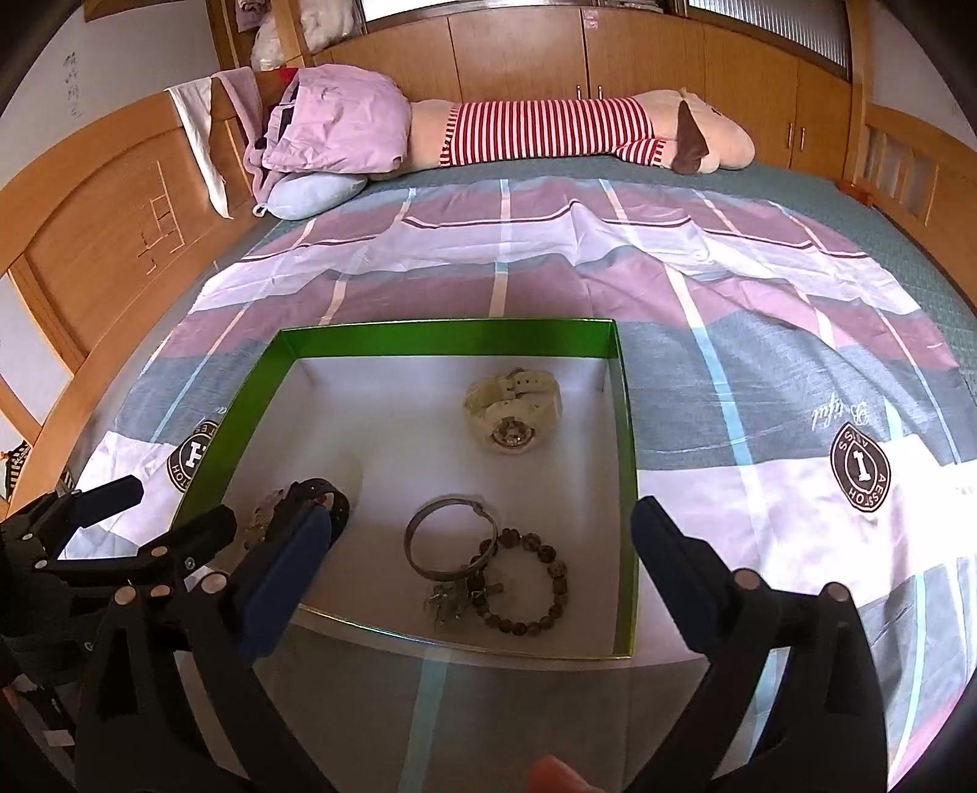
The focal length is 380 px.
(1) Look at the white watch: is the pale blue pillow at (300, 196) to its left or its right in the photo?
Solution: left
(2) Is the white watch narrower than a width of 200 millimeters? (yes/no)
Solution: yes
(3) To get the white watch over to the round brown logo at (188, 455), would it have to go right or left in the image?
Solution: left
(4) Would getting the pale blue pillow at (300, 196) to the white watch involve moving it closer to the camera or farther from the camera?
Solution: closer
(5) Moving the round brown logo toward the pale blue pillow at (300, 196): up or down, as seen in the picture?
Solution: up
(6) In the image, does the pale blue pillow at (300, 196) appear up or down from the white watch?
Solution: up
(7) Suppose the pale blue pillow at (300, 196) doesn't move. Would the round brown logo have to travel farther from the camera or closer to the camera to reach it?
Solution: farther
